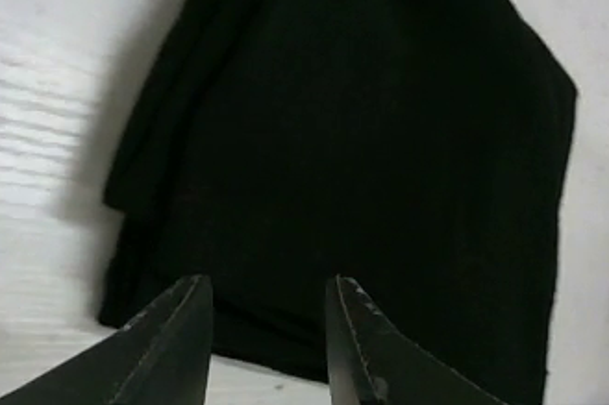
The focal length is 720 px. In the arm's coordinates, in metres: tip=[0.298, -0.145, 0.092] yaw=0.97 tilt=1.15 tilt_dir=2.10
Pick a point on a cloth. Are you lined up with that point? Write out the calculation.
Cloth: pixel (352, 111)
Where the gripper would land, going straight down: (85, 290)
Gap right in the image ~ 0.103 m
Gap up in the image ~ 0.066 m
Image right, in the arm's axes = (cos(yaw), sin(yaw)) = (cos(0.97), sin(0.97)) = (0.565, 0.825)
Image up, in the arm's axes = (-sin(yaw), cos(yaw)) = (-0.825, 0.565)
Move = gap right * image right + gap up * image up = 0.103 * (0.565, 0.825) + 0.066 * (-0.825, 0.565) = (0.004, 0.122) m
Target = tip + move = (0.298, -0.145) + (0.004, 0.122) = (0.302, -0.023) m
Length of the move = sqrt(0.004**2 + 0.122**2) = 0.122 m
Lined up (within 0.02 m)? 0.122 >= 0.02, so no
